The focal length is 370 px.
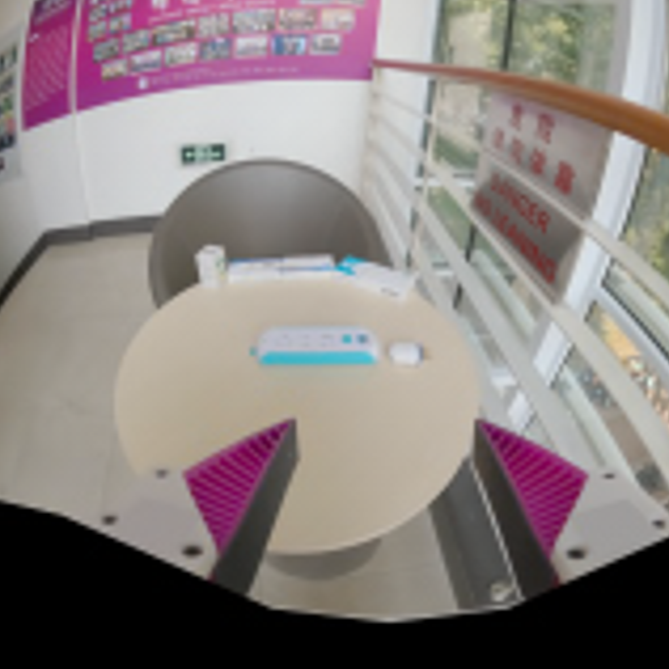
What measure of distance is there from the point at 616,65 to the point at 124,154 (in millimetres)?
2930

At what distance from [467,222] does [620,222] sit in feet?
5.316

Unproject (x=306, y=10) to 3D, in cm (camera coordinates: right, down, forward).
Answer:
(-26.2, -191.6, 158.9)

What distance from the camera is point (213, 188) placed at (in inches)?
48.27

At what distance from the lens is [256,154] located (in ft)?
7.353

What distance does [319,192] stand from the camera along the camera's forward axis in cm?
129.3

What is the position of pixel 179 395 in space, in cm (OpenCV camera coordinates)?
(-23.9, 9.9, 53.1)

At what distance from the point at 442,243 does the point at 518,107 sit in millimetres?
536

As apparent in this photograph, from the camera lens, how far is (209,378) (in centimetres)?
56.0

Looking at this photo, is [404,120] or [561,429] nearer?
[561,429]

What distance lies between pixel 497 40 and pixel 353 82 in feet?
3.718

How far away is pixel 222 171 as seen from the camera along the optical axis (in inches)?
48.21

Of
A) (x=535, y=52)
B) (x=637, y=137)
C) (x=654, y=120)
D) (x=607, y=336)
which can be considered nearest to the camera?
(x=654, y=120)

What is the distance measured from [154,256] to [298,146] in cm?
152.1

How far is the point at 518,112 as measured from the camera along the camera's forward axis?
554mm

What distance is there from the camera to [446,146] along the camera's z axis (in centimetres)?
248.2

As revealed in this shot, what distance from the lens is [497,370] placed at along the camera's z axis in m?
2.113

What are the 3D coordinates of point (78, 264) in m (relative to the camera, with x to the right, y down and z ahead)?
(-1.968, -0.431, 2.245)

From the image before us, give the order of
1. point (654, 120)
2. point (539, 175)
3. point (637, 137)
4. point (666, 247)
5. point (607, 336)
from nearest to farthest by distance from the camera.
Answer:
1. point (654, 120)
2. point (637, 137)
3. point (539, 175)
4. point (666, 247)
5. point (607, 336)

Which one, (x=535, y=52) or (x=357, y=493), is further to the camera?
(x=535, y=52)

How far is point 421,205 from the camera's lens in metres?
1.257

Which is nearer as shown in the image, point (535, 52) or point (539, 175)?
point (539, 175)

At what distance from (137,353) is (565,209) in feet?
2.484
